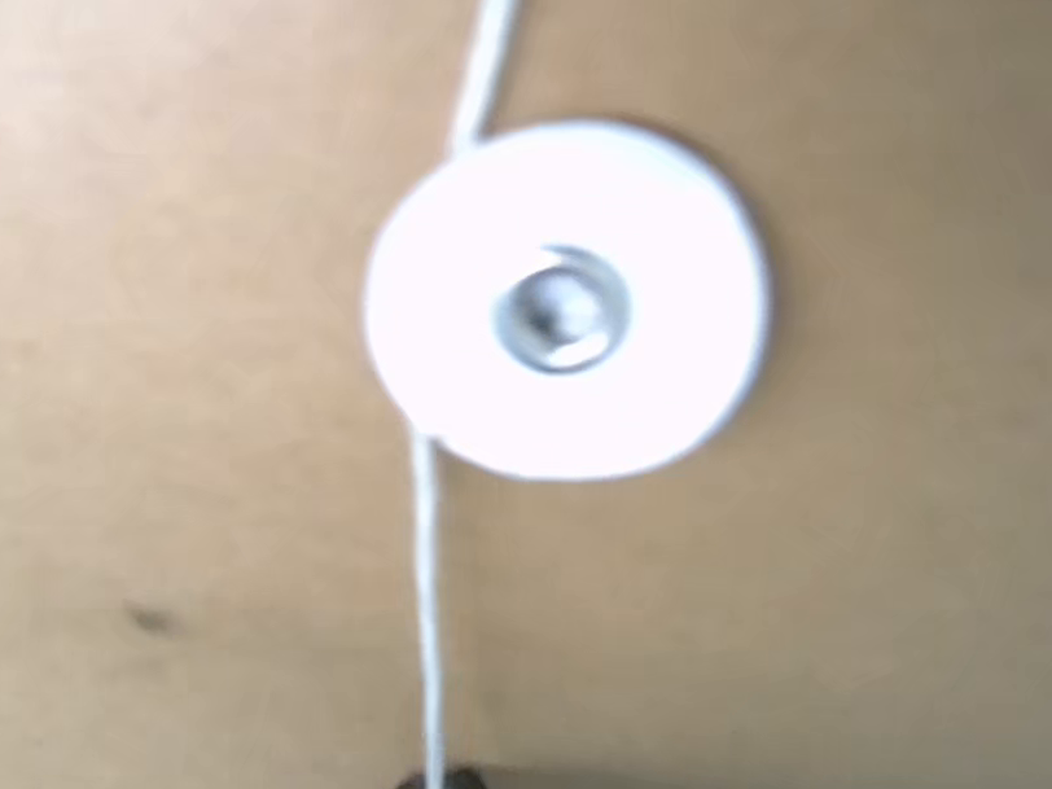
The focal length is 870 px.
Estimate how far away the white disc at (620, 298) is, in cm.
5.4
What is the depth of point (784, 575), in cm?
6.7
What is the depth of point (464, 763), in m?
0.084
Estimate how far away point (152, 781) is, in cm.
9.4
